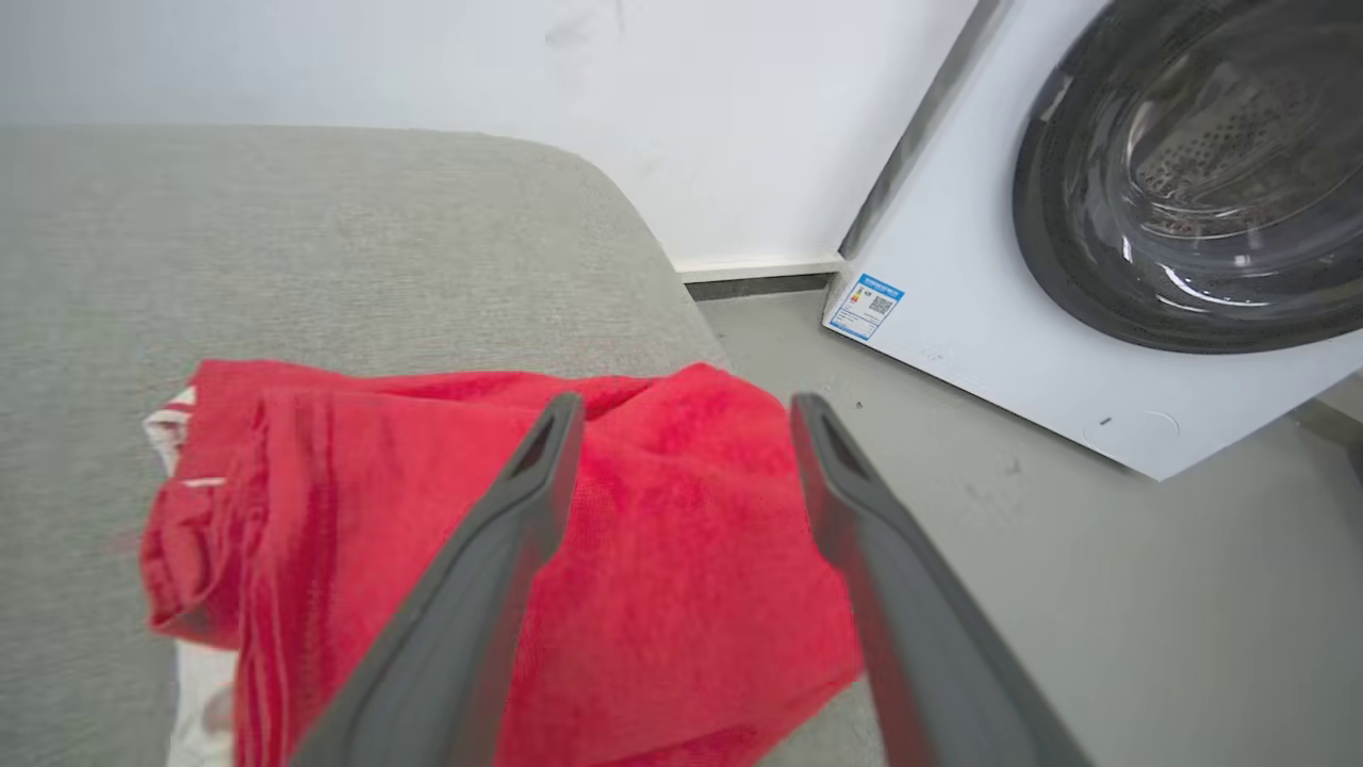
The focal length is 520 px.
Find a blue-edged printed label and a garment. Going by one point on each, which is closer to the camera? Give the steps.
Blue-edged printed label: pixel (873, 299), depth ≈ 82.3 cm
Garment: pixel (688, 646), depth ≈ 14.4 cm
Depths: 14.4 < 82.3
Answer: garment
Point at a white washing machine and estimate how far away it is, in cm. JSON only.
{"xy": [1104, 267], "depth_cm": 67.0}
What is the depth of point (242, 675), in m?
0.108
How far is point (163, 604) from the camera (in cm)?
11.5
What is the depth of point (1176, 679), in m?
0.678
